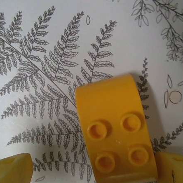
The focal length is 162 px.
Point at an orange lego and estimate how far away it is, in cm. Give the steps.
Location: (114, 127)
Edge pixels: (84, 140), (146, 125)
Size in pixels = √((146 - 84)² + (140 - 125)²) = 64 px
Physical size ≈ 3.1 cm
Distance = focal length · physical size / size in pixels = 162 · 3.1 / 64 = 7.8 cm
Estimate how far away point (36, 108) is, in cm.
10.2
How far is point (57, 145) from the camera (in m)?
0.10
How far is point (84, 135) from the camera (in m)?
0.08
